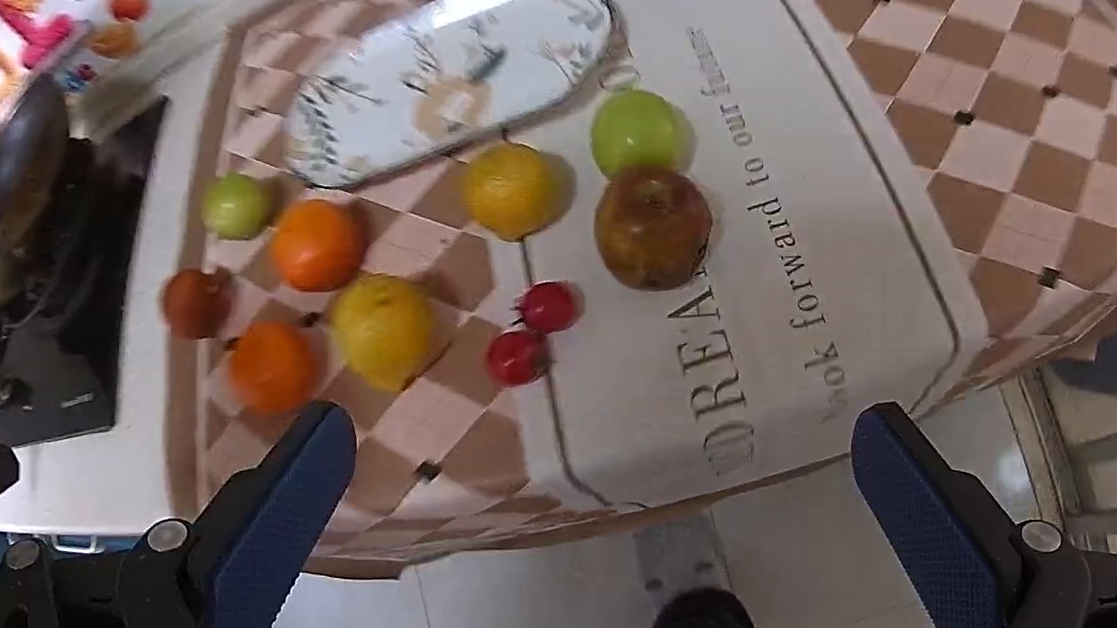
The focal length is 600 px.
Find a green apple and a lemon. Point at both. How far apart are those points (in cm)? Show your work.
Green apple: at (635, 129), depth ≈ 34.0 cm
Lemon: at (386, 331), depth ≈ 31.6 cm
Offset across the image ≈ 17.9 cm
Depth offset = 34.0 - 31.6 = 2.4 cm
Total distance = √(offset across the image² + depth offset²) = √(17.9² + 2.4²) = 18.1 cm
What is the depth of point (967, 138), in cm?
33.6
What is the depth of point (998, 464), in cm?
88.0
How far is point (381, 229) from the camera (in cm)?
41.0
